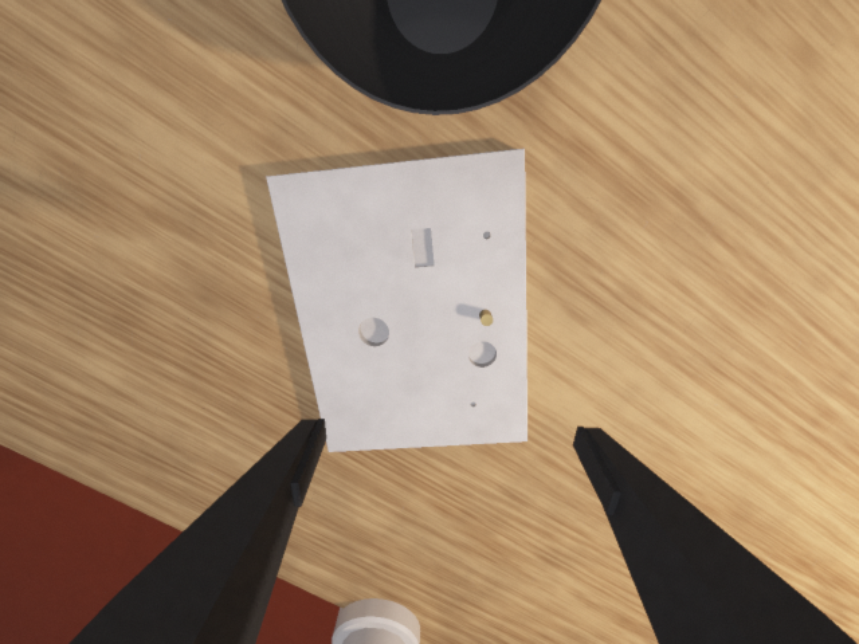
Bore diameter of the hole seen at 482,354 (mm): 21
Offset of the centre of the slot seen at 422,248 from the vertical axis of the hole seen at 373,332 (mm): 70
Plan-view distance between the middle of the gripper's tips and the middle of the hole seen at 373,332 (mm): 56
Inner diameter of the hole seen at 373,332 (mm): 22
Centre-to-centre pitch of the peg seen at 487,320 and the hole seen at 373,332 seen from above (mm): 80
